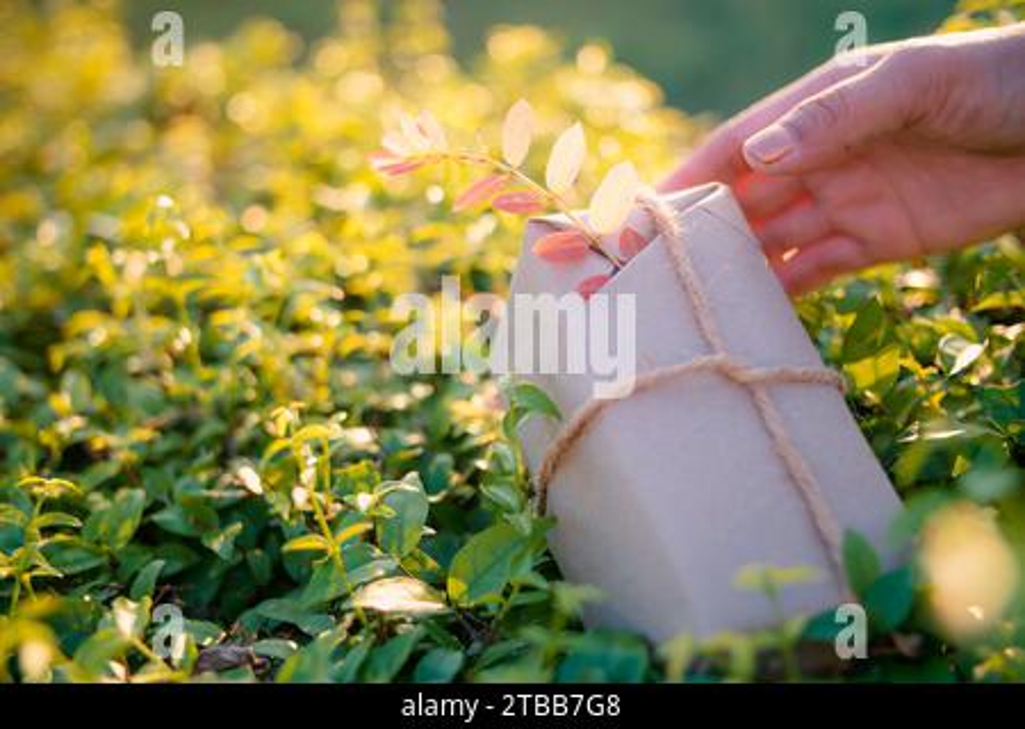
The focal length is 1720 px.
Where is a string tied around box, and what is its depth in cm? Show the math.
Position in the image: (727, 370)
Opposite edges: (641, 197), (841, 584)
Size in pixels = √((841 - 641)² + (584 - 197)²) = 436 px
True size ≈ 16.3 cm
Distance = focal length · true size / size in pixels = 1720 · 16.3 / 436 = 64.3 cm
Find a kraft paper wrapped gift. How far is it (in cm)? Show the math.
Position in the image: (698, 436)
Opposite edges: (638, 208), (743, 627)
Size in pixels = √((743 - 638)² + (627 - 208)²) = 432 px
True size ≈ 16.1 cm
Distance = focal length · true size / size in pixels = 1720 · 16.1 / 432 = 64.1 cm
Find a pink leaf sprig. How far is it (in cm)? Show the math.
Position in the image: (527, 190)
Opposite edges: (392, 130), (643, 242)
Size in pixels = √((643 - 392)² + (242 - 130)²) = 275 px
True size ≈ 11.2 cm
Distance = focal length · true size / size in pixels = 1720 · 11.2 / 275 = 70.1 cm
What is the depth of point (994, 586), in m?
0.580
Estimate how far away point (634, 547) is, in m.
0.636
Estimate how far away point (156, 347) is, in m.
0.936
